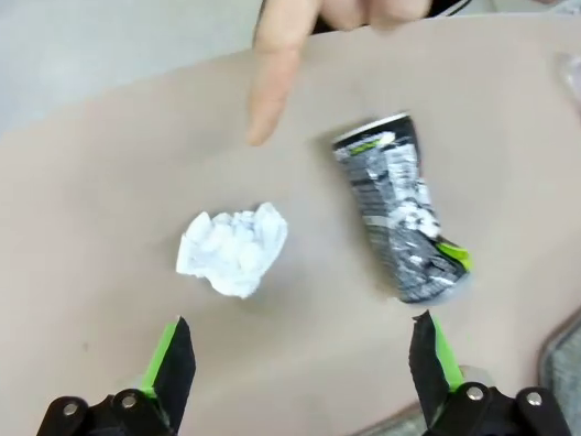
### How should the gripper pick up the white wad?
Close gently around its sides.

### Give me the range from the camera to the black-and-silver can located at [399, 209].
22.0 cm

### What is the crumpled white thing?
It looks like a wadded-up piece of paper or tissue.

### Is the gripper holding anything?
No, it's empty.

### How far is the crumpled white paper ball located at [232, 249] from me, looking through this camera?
22.2 cm

